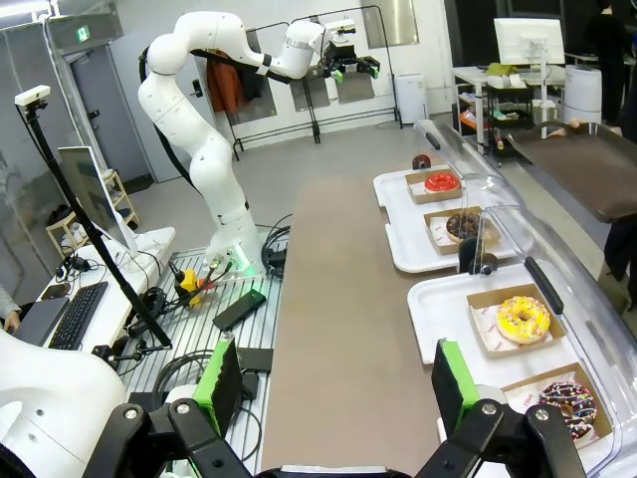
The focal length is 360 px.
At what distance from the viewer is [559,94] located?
270.6 cm

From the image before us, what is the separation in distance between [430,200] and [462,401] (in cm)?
86.5

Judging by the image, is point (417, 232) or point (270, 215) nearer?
point (417, 232)

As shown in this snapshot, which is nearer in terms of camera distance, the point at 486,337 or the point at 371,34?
the point at 486,337

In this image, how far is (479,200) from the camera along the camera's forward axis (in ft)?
1.988

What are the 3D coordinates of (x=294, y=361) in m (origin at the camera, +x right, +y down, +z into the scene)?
(-0.043, 0.197, 0.603)

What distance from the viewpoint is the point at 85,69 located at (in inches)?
132.92

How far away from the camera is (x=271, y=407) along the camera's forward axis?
53.4 centimetres

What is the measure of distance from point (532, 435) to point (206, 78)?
4435 mm

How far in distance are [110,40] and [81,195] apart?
3487mm

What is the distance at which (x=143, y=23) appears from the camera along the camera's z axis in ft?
10.767

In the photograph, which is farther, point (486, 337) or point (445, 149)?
point (445, 149)

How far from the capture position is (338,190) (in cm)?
108.5

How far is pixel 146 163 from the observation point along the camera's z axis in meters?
4.179

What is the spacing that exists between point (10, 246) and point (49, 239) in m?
0.466

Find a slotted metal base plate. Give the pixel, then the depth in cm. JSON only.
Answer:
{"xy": [200, 334], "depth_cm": 91.3}

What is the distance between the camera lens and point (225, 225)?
101.8 centimetres

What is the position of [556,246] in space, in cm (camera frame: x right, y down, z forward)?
(34.6, -0.2, 44.6)
